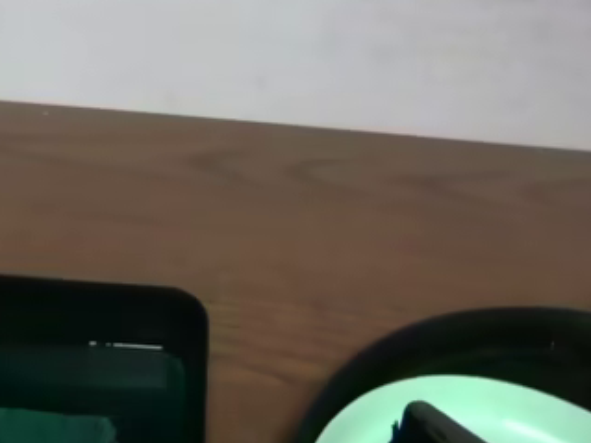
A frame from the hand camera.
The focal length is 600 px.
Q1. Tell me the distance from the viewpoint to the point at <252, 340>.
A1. 14 in

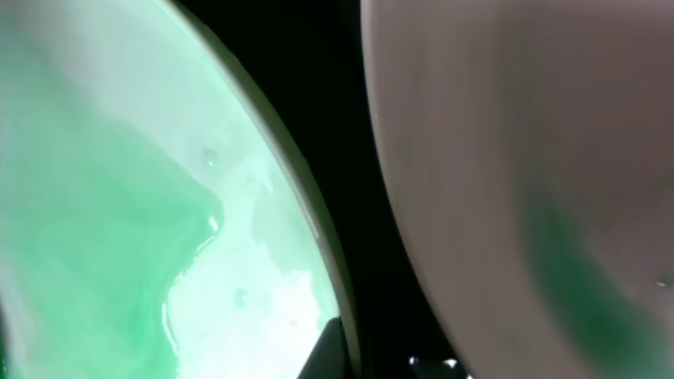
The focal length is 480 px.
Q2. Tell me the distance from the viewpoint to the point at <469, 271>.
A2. 3 in

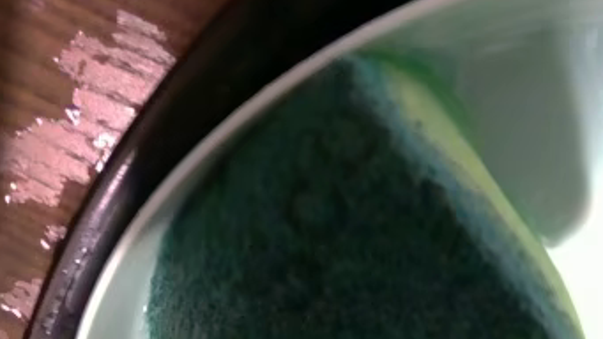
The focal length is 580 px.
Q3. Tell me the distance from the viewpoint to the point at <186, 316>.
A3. 3 in

